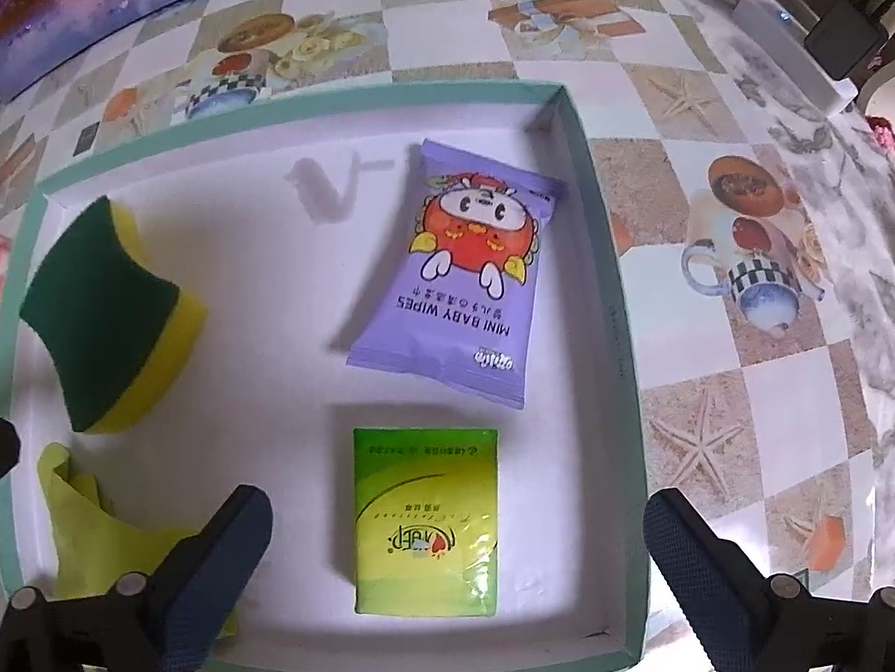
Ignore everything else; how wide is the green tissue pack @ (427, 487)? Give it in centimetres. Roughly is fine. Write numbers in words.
four centimetres
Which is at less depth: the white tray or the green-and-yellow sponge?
the green-and-yellow sponge
